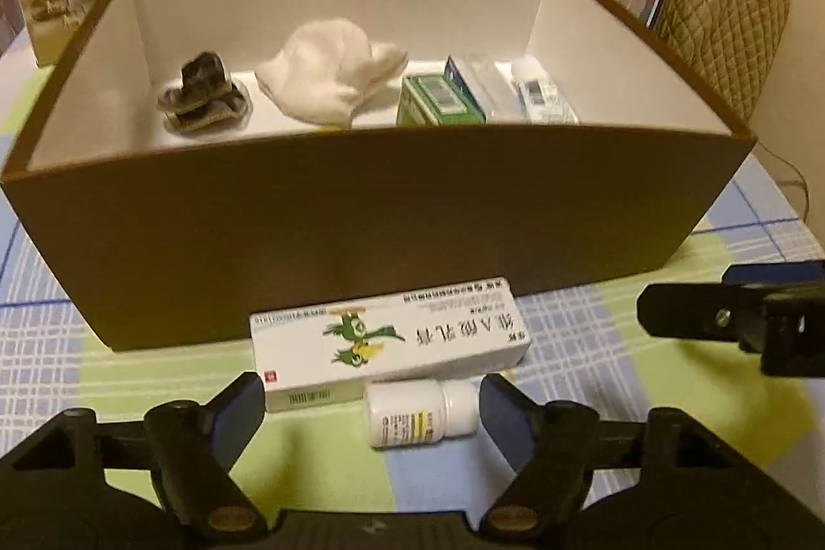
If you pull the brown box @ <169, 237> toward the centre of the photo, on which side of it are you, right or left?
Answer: right
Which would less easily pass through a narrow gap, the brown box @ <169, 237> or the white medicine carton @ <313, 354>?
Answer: the brown box
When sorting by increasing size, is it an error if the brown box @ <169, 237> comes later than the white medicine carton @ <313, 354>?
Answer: no
